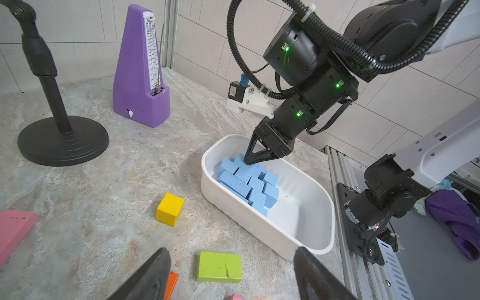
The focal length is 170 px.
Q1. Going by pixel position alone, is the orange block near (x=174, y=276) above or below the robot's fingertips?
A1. below

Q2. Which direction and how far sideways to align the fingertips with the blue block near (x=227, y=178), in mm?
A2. left 10

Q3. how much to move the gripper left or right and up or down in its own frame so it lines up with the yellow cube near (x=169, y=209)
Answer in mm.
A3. left 90, down 80

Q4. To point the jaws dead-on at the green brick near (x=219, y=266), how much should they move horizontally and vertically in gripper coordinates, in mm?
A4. left 18, down 131

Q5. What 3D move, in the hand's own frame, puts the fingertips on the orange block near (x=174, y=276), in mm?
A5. left 70, down 120, forward 55

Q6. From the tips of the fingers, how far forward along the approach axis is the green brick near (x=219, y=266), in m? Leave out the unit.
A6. 0.074

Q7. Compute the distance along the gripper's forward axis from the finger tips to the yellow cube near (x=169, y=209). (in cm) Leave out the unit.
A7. 11.7

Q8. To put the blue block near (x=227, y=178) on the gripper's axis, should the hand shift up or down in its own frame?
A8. down

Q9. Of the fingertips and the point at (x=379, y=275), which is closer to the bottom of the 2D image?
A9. the point at (x=379, y=275)

